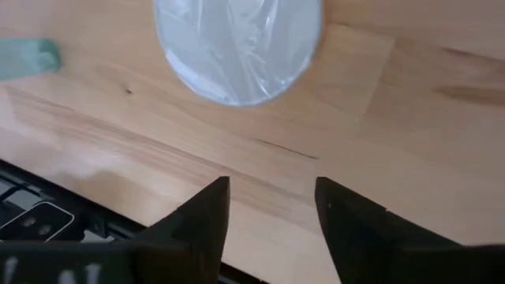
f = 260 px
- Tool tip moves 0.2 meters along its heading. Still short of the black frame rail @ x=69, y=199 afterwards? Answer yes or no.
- No.
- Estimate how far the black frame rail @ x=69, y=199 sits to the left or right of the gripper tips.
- Left by 0.183 meters.
